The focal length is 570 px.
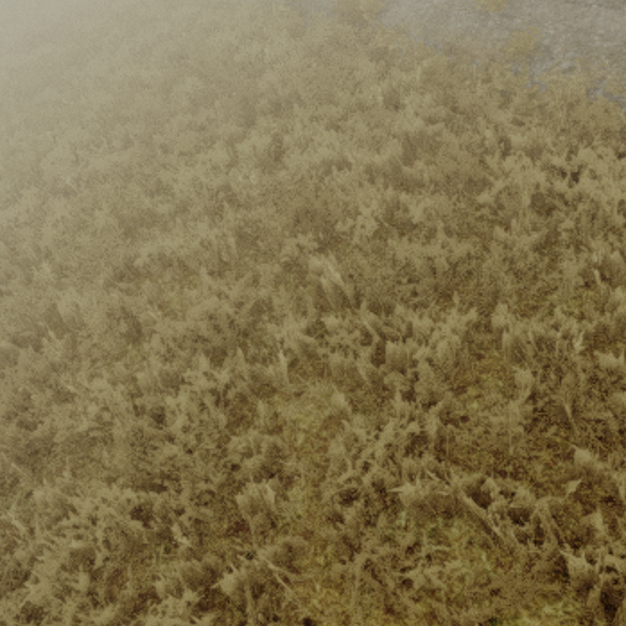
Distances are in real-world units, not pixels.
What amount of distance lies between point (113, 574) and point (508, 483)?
2659mm

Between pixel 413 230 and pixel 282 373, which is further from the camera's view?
pixel 413 230

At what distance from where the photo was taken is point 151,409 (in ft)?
16.2

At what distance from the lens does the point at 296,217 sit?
5.63 meters

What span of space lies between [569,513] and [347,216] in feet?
9.83

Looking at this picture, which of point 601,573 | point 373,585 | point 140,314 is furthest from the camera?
point 140,314

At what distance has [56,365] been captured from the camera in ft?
18.3

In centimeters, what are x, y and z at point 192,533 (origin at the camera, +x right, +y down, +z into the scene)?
(-84, 145, 413)

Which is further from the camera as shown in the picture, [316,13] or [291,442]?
[316,13]

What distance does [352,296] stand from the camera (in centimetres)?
501

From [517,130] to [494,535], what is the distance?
12.1 ft

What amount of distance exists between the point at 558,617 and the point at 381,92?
5327mm

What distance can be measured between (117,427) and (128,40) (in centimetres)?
833

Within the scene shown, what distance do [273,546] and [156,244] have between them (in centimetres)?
333

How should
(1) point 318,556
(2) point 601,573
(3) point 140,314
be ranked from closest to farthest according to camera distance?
(2) point 601,573 < (1) point 318,556 < (3) point 140,314

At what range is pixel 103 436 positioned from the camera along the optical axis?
16.0 feet

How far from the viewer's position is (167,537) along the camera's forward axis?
431 cm

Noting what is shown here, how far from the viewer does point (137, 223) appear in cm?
686

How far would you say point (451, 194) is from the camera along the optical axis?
5185mm

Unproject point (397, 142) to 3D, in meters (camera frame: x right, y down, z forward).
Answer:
(0.90, -1.88, 6.16)

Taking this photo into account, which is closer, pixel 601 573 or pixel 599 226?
pixel 601 573

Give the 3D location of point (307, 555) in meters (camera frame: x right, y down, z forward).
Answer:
(-0.07, 1.50, 4.01)

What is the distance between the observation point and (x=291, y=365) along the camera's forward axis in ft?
16.4
